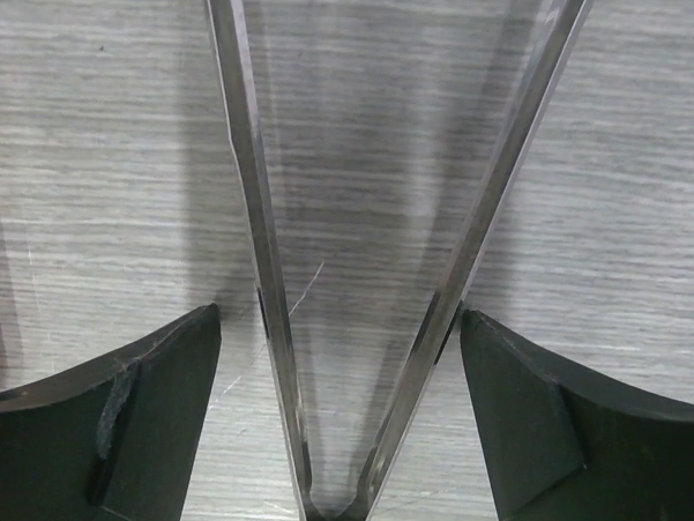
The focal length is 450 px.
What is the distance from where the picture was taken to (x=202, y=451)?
0.565ft

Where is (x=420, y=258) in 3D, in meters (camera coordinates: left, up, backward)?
(-0.023, 0.001, -0.144)

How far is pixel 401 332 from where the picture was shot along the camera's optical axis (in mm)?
153

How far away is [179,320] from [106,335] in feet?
0.15

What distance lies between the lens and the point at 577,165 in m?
0.13

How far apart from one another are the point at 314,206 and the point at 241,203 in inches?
0.88

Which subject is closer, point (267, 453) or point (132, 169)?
point (132, 169)

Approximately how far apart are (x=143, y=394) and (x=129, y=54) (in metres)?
0.09

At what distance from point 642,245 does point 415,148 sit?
0.08m

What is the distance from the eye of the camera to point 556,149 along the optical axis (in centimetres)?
13.2

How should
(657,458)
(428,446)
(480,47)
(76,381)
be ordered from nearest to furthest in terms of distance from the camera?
1. (657,458)
2. (76,381)
3. (480,47)
4. (428,446)

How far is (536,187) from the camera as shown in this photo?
0.445ft

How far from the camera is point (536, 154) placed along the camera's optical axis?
0.434 feet

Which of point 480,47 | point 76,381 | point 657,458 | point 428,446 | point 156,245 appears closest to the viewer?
point 657,458

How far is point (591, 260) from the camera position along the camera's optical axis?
0.468 feet

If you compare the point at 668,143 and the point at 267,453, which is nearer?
the point at 668,143

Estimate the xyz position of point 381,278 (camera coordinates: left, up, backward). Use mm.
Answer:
(-11, -6, -147)

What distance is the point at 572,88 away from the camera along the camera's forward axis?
0.414ft

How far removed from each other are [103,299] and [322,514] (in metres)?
0.12

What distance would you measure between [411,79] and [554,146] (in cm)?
4.6

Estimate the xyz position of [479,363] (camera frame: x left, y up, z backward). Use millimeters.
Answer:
(-38, -29, -128)

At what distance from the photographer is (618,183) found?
0.13 meters
